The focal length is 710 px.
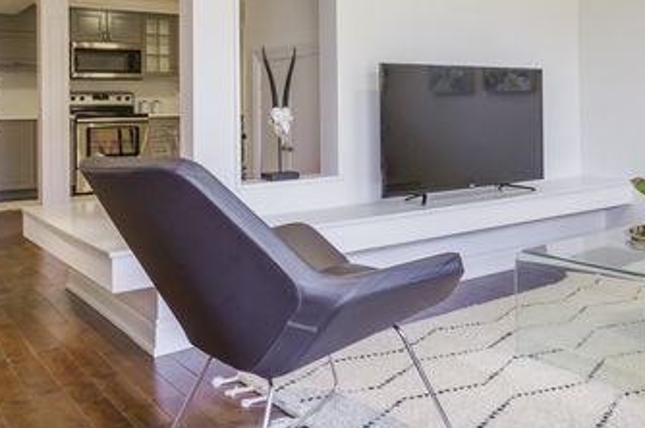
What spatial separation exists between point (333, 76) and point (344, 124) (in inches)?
10.8

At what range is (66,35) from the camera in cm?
680

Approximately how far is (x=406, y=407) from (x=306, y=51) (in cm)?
250

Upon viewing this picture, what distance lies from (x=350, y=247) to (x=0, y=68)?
7457 millimetres

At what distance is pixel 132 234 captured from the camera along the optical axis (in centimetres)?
213

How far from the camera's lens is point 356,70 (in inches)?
157

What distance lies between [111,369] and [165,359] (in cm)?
20

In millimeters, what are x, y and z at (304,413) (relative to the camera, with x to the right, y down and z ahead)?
(-31, 636, 2505)

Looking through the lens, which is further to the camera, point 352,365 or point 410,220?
point 410,220

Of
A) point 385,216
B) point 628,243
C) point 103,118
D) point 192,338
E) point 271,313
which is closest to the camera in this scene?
point 271,313

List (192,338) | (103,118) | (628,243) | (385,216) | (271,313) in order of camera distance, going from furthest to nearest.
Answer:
(103,118) > (385,216) > (628,243) > (192,338) > (271,313)

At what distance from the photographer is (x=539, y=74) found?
4.38 meters

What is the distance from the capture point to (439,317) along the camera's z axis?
11.2 ft

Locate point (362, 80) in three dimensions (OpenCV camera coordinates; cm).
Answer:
(23, -76, 400)

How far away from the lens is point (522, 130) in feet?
14.2

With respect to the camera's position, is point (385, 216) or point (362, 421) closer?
point (362, 421)

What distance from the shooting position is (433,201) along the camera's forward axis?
4.06 meters

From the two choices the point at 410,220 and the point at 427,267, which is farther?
the point at 410,220

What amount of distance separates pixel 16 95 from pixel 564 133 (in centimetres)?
731

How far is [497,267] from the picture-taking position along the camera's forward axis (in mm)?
4339

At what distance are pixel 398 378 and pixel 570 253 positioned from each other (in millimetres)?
793

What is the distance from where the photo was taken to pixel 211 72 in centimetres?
349

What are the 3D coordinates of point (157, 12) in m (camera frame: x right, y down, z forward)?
(-1.94, -2.50, 9.16)
